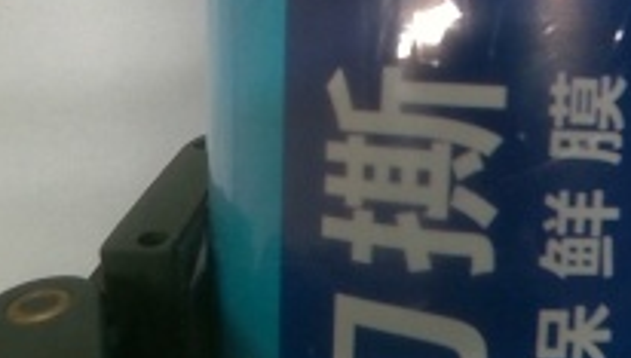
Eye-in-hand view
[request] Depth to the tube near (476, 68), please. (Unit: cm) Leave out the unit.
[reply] 5.7
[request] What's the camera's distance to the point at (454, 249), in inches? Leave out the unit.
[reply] 2.4
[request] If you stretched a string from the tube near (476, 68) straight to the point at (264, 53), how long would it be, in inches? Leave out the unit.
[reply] 0.8
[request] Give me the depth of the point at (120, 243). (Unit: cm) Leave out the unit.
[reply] 7.4
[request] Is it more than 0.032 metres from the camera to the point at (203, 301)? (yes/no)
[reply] Yes
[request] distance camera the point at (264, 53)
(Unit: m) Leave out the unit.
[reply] 0.065
